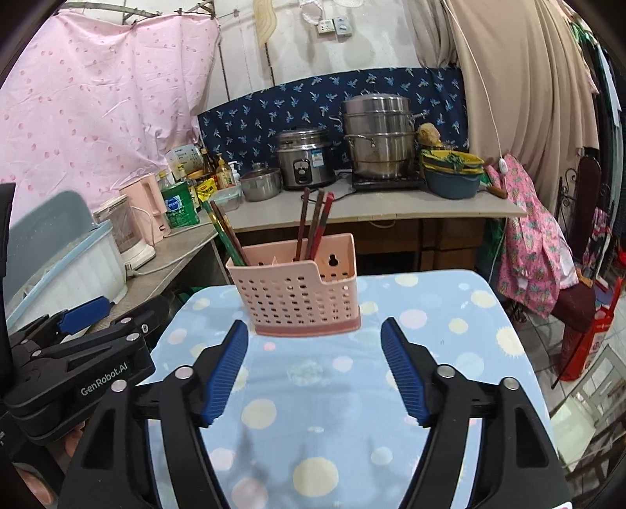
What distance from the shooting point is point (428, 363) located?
7.6 centimetres

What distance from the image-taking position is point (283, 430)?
0.25 meters

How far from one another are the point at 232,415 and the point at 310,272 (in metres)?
0.23

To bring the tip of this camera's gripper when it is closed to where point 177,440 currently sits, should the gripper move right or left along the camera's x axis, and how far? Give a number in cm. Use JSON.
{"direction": "left", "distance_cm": 3.8}

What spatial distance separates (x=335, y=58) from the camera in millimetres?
940

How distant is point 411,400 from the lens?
69 mm

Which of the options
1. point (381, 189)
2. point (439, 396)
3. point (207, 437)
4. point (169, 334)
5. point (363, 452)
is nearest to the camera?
point (439, 396)

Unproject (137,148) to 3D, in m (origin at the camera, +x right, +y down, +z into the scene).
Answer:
(-0.750, -0.486, 0.740)

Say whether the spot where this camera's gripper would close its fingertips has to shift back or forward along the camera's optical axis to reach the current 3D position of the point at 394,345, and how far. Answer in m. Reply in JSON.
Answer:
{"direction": "back", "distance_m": 0.037}

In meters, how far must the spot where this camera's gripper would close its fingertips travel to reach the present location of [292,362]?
0.25

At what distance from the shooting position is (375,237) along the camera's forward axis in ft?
2.74

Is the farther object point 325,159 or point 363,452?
point 325,159

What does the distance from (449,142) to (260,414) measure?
1.22 m

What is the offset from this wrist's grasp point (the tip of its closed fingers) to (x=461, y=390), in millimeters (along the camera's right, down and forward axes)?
(46, 4, -70)

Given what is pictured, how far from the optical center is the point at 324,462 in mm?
211

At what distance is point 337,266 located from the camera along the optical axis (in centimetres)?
38.6

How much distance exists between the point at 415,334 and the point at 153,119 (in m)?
1.31

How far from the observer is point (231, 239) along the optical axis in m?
0.36

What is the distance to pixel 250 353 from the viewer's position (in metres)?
0.38

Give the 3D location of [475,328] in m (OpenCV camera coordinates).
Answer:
(0.265, 0.107, 0.325)

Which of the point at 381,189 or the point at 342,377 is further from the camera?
the point at 381,189

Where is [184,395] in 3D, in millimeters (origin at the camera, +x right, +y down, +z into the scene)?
(-42, 43, 62)

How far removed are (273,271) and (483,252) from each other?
0.94 meters

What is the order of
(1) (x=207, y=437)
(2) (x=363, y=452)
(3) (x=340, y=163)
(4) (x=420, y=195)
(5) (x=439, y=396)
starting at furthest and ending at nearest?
(3) (x=340, y=163), (4) (x=420, y=195), (1) (x=207, y=437), (2) (x=363, y=452), (5) (x=439, y=396)

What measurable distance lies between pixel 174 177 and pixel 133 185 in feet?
1.58

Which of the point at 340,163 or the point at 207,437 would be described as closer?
the point at 207,437

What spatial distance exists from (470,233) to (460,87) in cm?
75.1
